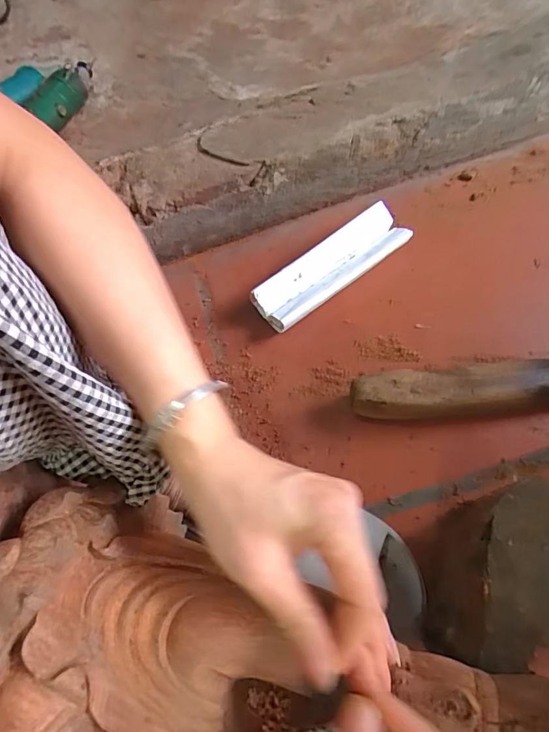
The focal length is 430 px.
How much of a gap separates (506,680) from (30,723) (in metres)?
0.244

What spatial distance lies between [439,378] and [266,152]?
0.351m

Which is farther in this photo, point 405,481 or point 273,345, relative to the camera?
point 273,345

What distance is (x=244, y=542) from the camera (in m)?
0.202

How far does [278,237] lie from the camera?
616 mm

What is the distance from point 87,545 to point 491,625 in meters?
0.261

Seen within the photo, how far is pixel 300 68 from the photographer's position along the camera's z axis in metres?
0.726

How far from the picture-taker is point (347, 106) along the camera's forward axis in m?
0.594

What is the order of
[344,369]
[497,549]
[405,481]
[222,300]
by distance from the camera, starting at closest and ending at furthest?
1. [497,549]
2. [405,481]
3. [344,369]
4. [222,300]

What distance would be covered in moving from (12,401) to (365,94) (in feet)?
2.078

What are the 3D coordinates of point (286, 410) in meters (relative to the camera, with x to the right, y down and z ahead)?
(0.014, 0.051, 0.494)

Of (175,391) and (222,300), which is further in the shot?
(222,300)

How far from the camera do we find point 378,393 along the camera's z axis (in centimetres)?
44.0

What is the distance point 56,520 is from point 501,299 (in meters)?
0.539

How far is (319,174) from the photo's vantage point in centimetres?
58.3

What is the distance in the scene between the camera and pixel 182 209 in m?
0.532

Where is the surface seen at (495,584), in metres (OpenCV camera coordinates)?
(0.148, 0.146, 0.287)

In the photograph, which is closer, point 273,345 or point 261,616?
point 261,616

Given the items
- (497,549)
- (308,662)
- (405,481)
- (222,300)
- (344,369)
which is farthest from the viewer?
(222,300)

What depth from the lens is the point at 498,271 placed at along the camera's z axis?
0.567 meters

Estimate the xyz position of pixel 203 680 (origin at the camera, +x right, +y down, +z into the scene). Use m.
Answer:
(-0.035, 0.153, 0.209)

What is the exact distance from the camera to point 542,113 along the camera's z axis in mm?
655

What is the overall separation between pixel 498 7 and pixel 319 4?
13.99 inches
